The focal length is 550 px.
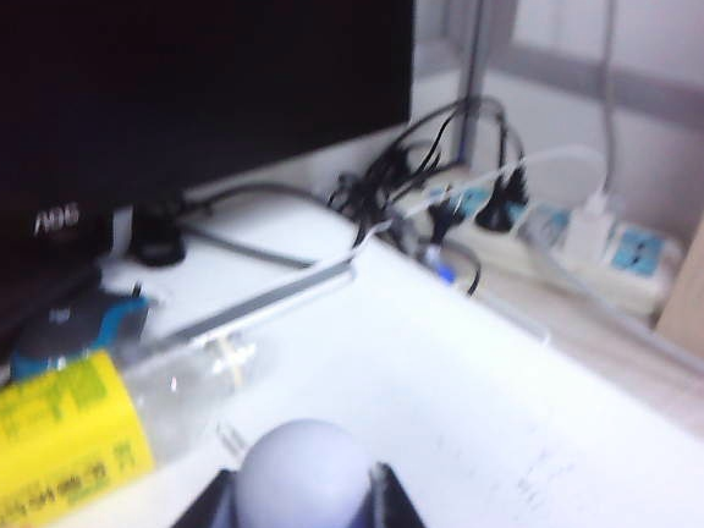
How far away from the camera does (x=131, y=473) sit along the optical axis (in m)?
0.265

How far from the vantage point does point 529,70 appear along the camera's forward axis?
1.940ft

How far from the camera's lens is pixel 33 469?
231 millimetres

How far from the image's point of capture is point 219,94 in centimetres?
33.7

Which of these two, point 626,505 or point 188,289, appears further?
point 188,289

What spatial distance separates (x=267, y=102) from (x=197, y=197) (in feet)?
0.501

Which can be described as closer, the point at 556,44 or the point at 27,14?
the point at 27,14

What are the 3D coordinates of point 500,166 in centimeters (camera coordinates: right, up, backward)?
(13.5, 8.8, -50.2)

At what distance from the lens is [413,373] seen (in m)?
0.341

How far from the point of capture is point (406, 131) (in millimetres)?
606

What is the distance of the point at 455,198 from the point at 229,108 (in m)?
0.258

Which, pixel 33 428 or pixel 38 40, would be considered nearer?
pixel 33 428

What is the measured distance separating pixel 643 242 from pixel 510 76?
234 millimetres

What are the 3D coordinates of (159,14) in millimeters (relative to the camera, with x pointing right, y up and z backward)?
(-101, 132, -295)

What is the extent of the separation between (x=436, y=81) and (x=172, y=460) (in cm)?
48.7

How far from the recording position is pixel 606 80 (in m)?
0.531

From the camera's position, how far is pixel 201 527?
3.19 inches

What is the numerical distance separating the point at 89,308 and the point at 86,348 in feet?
0.110

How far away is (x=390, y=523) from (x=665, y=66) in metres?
0.537

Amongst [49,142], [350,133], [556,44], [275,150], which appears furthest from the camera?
[556,44]

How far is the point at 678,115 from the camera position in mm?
494

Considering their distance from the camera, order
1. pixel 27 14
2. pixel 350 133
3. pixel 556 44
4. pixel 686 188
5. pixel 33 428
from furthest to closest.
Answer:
pixel 556 44 > pixel 686 188 > pixel 350 133 > pixel 27 14 > pixel 33 428

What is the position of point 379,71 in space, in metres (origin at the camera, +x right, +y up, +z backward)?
(0.020, 0.141, -0.406)
